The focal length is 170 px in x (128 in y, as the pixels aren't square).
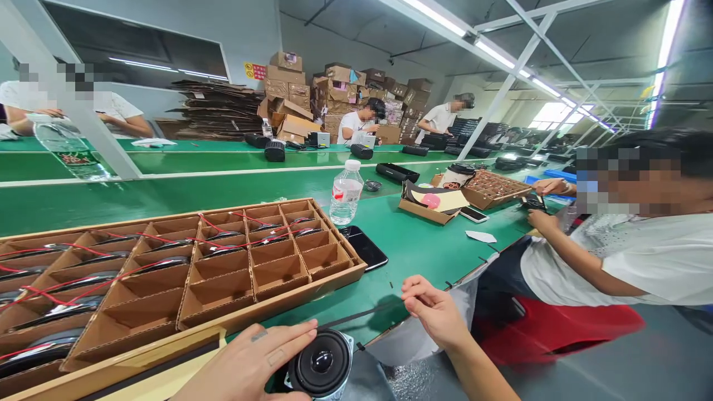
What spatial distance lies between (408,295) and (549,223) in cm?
64.9

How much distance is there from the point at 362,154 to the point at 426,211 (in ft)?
2.549

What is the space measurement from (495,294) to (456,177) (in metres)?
0.658

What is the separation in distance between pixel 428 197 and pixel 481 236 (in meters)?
0.210

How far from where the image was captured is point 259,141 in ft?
3.608

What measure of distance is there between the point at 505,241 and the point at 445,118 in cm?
226.8

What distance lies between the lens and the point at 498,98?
4.028ft

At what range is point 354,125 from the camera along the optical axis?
5.874ft

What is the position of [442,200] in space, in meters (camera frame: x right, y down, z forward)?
(0.295, 0.000, 0.586)

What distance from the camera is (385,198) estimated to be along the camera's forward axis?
647 mm

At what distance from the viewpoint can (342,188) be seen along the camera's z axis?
38.4 cm

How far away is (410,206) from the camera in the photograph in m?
0.553

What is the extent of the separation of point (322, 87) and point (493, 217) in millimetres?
3952

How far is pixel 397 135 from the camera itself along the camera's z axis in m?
4.373

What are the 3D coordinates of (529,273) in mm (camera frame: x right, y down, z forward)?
(626, 348, 624)

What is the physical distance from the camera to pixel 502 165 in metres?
1.520

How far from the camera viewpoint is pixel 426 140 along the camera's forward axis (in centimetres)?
193.3

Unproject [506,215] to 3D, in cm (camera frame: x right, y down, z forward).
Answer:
(59.6, 8.0, 68.6)
